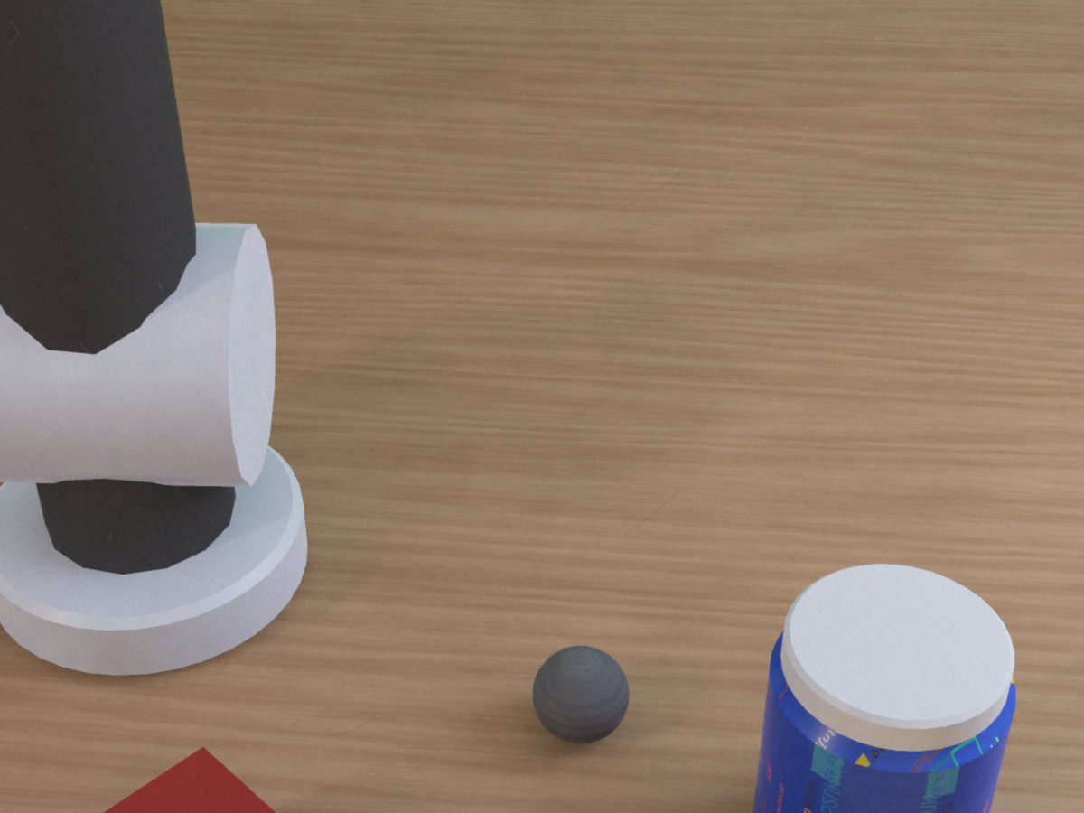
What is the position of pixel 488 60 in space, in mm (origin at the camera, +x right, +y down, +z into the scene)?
(-37, -236, 1217)

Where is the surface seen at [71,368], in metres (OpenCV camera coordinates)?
(-0.182, -0.015, 0.692)

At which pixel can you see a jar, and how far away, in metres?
[886, 697], 0.598 metres

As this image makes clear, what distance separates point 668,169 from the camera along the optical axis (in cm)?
110.3

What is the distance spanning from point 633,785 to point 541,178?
0.477m

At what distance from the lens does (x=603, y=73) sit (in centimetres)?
120.3

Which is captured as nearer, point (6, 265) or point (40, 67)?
point (40, 67)

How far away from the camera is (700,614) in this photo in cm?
79.7

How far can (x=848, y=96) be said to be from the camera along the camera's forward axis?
117.9cm

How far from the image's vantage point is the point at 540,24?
1.261 meters

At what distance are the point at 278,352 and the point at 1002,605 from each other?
39.6 centimetres

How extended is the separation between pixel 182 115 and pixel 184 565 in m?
0.470

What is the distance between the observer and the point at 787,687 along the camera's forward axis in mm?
623

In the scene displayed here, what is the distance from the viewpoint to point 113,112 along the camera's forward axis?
63.2 centimetres

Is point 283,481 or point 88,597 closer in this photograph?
point 88,597

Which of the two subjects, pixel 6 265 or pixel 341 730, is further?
pixel 341 730

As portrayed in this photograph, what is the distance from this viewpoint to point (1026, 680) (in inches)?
30.14

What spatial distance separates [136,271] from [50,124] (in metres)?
0.073
